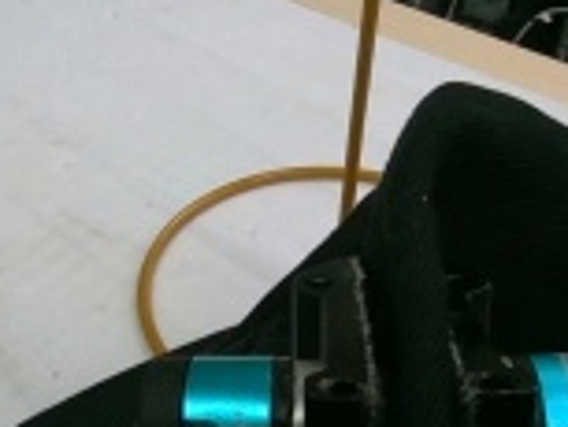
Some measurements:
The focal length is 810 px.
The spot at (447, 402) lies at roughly 82 mm from the camera.
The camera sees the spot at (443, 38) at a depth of 506 mm.
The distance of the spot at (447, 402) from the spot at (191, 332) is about 222 mm.
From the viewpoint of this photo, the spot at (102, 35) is 496 mm away.
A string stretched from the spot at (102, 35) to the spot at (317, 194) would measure 202 mm.
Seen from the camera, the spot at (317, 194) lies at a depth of 369 mm.
